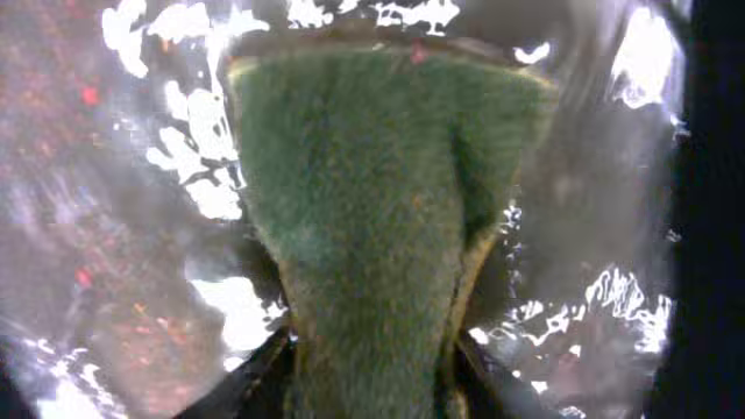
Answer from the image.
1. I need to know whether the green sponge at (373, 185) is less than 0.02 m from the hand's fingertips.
No.
